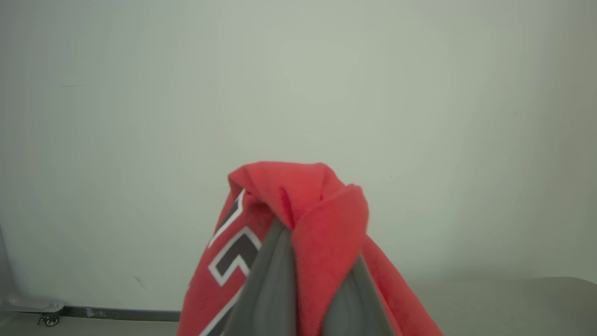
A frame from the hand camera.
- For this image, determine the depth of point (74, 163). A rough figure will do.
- 74cm
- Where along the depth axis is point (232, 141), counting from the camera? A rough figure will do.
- 76cm
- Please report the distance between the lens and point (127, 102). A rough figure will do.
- 71cm
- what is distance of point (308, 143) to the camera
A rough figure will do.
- 77cm
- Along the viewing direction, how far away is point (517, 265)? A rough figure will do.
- 97cm
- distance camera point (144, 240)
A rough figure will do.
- 82cm
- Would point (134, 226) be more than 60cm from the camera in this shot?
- yes
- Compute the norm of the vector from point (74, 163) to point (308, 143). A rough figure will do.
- 78cm
